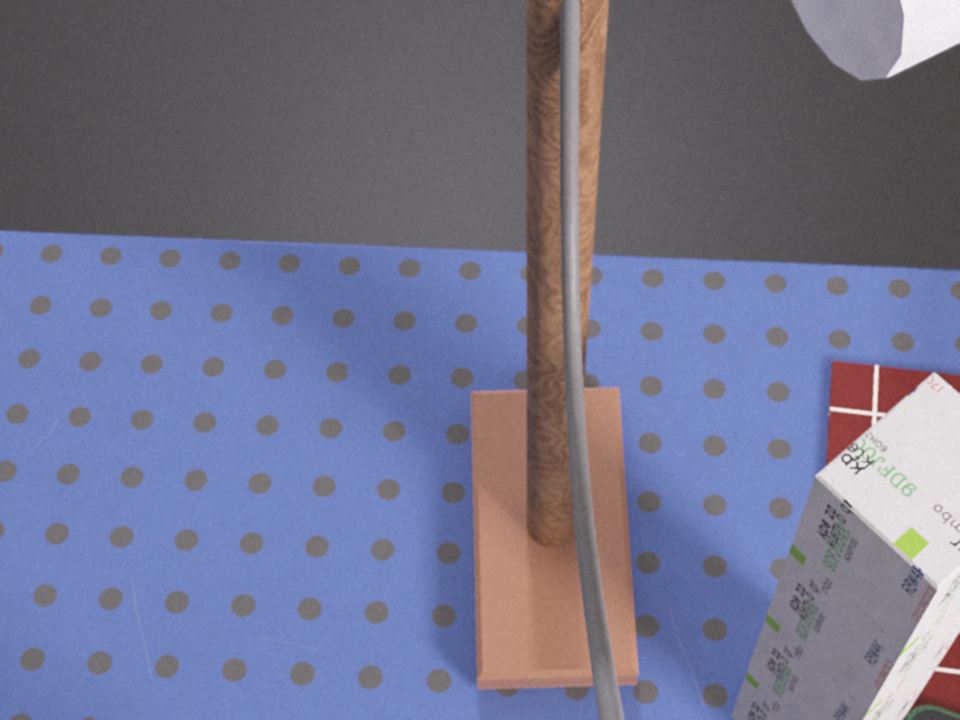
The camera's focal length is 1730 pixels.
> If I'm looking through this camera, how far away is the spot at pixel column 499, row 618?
The camera is 60.8 centimeters from the spot at pixel column 499, row 618.
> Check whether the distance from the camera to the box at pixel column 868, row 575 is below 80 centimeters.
Yes
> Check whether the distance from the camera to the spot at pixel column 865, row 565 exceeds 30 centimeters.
Yes
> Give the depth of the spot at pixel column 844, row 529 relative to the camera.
Close to 43.2 centimeters.
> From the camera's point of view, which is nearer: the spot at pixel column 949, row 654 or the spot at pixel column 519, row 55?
The closer one is the spot at pixel column 949, row 654.
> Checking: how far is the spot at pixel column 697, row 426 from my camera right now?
Depth: 65.8 centimeters.
